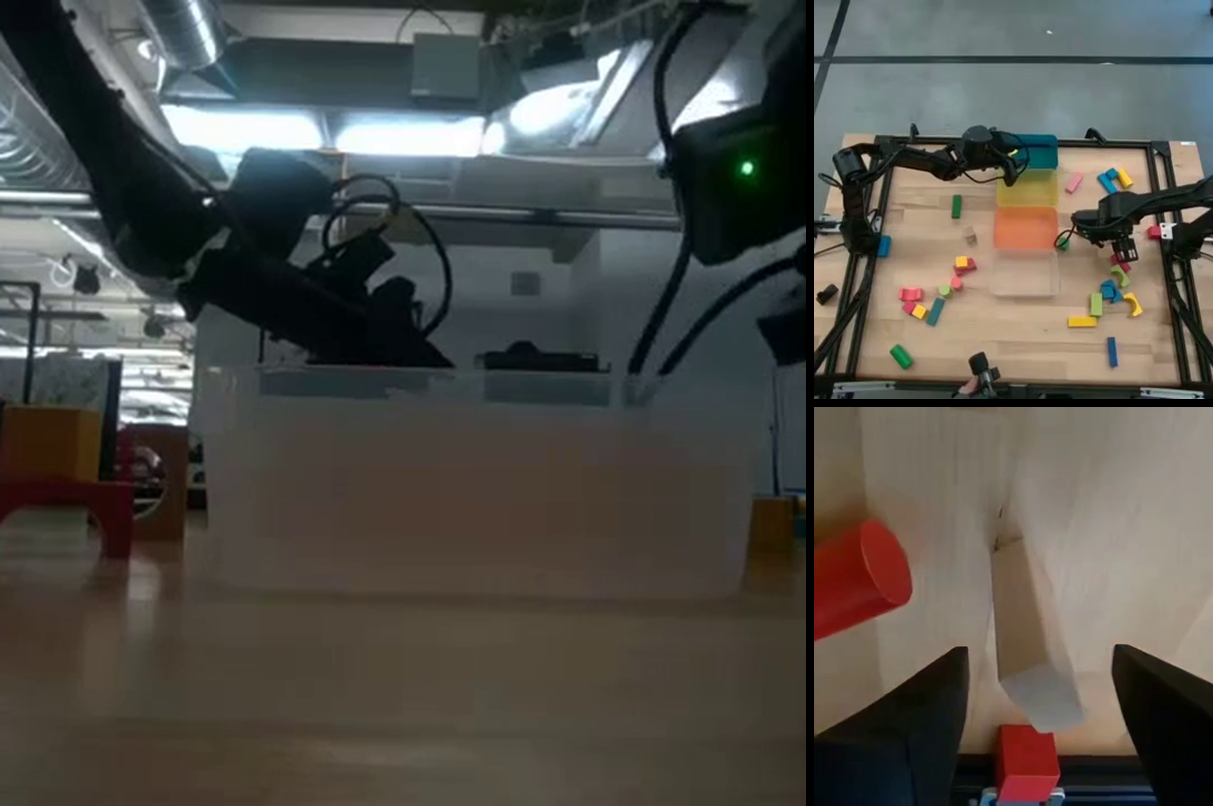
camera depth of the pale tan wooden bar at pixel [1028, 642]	3.6 inches.
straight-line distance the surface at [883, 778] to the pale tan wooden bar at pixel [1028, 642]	1.9 inches.
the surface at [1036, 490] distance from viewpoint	4.8 inches.
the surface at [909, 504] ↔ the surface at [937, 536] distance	0.6 inches.
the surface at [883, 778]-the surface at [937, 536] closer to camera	The surface at [883, 778].
